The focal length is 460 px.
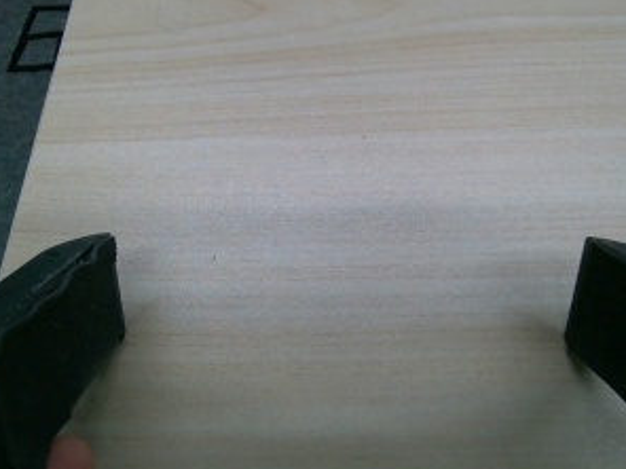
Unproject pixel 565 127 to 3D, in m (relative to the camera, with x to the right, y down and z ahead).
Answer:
(0.066, -0.028, 0.120)

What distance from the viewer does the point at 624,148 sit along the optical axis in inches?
4.64

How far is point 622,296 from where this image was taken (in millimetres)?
73

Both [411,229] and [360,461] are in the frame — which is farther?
[411,229]

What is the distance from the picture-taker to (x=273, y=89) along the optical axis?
0.409 ft

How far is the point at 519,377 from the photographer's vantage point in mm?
93

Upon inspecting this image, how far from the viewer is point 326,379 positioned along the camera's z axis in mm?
92

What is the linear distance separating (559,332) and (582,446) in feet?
0.071

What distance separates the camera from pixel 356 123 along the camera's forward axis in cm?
12.0

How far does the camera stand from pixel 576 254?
0.105 meters

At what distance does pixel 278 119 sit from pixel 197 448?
80 mm

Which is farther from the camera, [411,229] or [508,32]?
[508,32]

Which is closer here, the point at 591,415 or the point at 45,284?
the point at 45,284

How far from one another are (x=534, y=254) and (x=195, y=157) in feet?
0.274

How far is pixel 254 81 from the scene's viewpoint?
0.414 feet

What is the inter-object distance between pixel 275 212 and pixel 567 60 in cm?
9.5

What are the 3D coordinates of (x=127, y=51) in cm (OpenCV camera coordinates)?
(-5.4, -5.3, 13.0)

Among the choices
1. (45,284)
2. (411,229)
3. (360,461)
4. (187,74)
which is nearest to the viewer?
(45,284)

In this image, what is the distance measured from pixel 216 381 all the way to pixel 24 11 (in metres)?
1.230

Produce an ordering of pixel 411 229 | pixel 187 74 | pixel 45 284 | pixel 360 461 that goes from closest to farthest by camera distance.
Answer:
1. pixel 45 284
2. pixel 360 461
3. pixel 411 229
4. pixel 187 74

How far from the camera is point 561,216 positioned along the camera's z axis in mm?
109

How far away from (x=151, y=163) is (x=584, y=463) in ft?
0.370

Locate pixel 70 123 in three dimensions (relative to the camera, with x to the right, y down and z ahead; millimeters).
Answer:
(-64, -29, 119)
